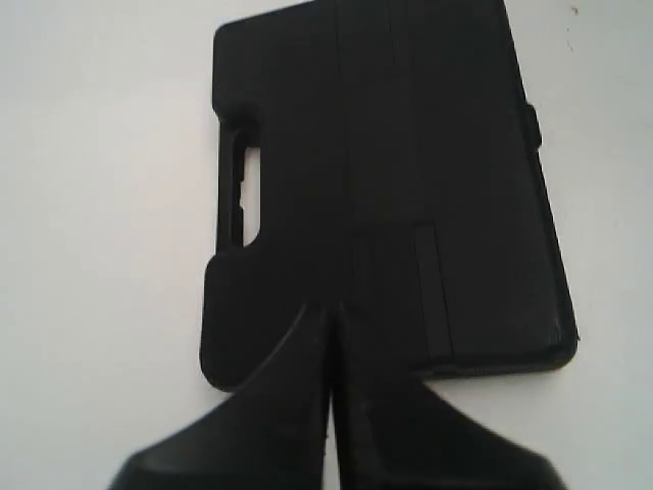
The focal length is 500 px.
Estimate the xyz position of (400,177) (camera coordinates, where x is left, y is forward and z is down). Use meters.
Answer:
(-0.047, 0.314, -0.030)

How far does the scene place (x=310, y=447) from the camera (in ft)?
0.194

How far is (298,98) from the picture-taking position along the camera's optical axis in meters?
0.359

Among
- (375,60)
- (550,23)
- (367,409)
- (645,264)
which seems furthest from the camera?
(550,23)

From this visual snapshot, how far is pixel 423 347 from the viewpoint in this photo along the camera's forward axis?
0.276m

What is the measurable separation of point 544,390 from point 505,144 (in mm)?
146

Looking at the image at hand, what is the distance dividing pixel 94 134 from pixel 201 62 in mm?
122

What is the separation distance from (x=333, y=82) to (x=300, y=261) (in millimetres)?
132

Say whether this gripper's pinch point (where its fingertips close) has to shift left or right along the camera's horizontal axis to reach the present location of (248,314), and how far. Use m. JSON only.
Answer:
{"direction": "left", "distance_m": 0.049}

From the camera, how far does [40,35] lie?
560mm

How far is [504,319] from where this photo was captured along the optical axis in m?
0.268

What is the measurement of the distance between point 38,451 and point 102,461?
5.7 cm

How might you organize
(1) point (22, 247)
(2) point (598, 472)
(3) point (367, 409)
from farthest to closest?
(1) point (22, 247) → (2) point (598, 472) → (3) point (367, 409)

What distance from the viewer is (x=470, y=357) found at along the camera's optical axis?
0.885 feet

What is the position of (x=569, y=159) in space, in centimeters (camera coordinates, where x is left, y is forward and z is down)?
(-16.5, 34.2, -4.4)

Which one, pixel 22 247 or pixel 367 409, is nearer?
pixel 367 409

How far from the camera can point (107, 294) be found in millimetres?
412

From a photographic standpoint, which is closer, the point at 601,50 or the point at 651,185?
the point at 651,185

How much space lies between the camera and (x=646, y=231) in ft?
1.026

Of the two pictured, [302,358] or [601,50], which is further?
[601,50]

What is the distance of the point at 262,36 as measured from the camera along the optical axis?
0.388 metres

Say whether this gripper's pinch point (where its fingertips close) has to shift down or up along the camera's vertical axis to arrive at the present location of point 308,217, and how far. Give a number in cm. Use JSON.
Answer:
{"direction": "up", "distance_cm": 3.8}

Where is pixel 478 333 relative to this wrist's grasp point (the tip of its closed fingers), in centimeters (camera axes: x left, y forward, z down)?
(-8.0, 15.0, 2.4)

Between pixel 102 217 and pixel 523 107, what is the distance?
13.71 inches

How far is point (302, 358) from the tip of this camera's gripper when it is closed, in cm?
3.4

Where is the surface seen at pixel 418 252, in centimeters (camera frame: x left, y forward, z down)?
(-5.5, 29.4, 1.6)

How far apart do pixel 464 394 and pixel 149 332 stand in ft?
0.772
